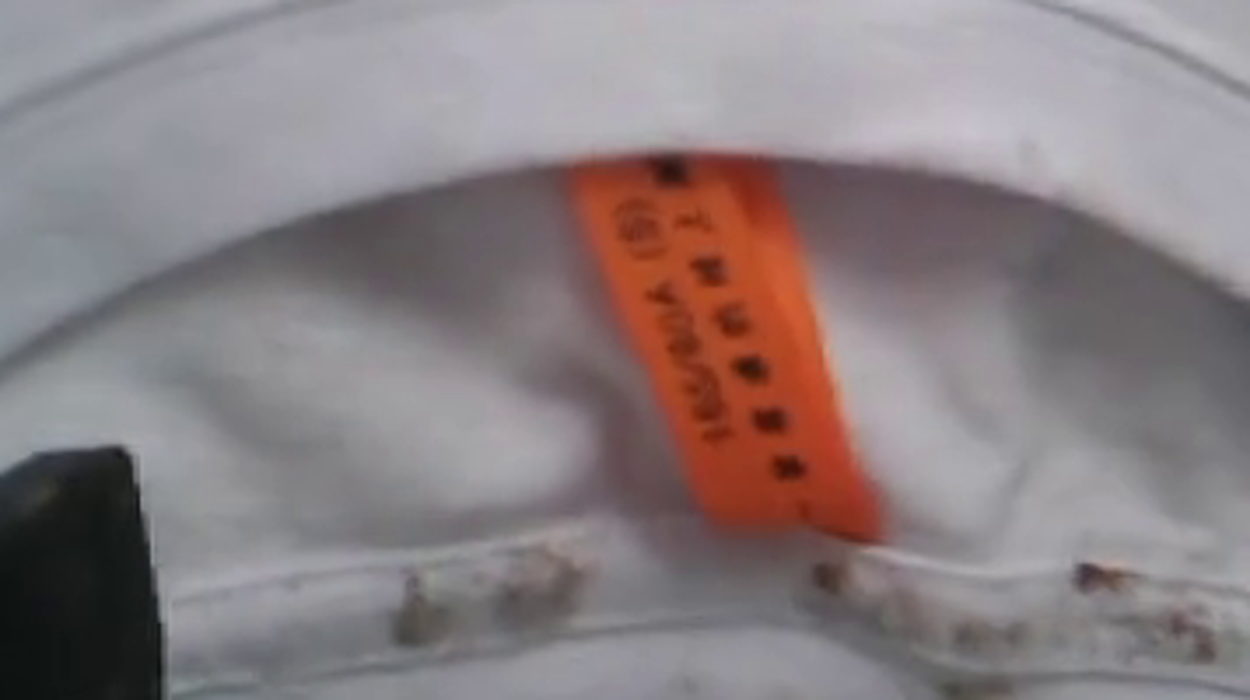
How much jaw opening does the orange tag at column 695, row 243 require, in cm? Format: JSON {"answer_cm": 1.5}
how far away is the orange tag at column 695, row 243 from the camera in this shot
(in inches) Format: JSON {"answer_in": 6.0}
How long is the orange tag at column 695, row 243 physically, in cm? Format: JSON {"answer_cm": 3.6}
